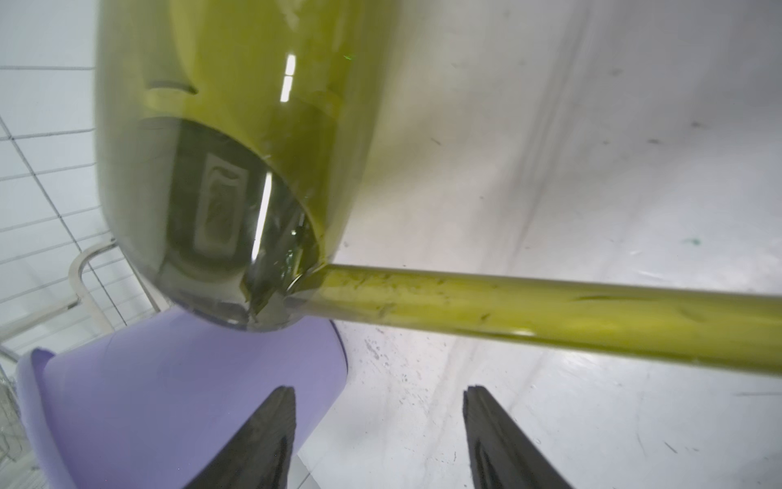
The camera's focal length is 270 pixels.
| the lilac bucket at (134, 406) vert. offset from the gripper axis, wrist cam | 6 centimetres down |
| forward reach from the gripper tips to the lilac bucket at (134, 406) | 4 centimetres |
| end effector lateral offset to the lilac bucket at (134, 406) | 15 centimetres to the left |
